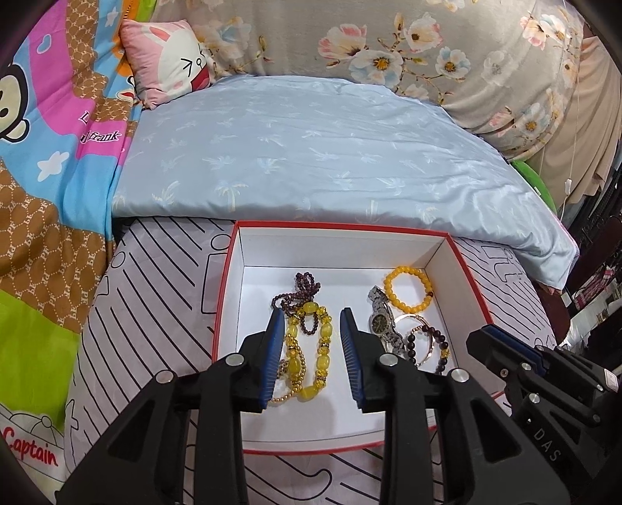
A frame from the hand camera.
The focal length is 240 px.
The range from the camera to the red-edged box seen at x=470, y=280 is 0.201 m.
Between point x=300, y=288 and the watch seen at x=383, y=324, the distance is 0.089 m.
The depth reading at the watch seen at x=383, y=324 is 0.216 m.
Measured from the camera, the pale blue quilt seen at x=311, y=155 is 0.364 m away.
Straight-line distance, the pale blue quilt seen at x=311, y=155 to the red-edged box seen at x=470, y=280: 0.293 m.
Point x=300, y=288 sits 0.234 m from the camera.
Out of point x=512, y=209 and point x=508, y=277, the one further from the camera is point x=512, y=209.
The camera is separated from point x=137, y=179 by 0.272 m.
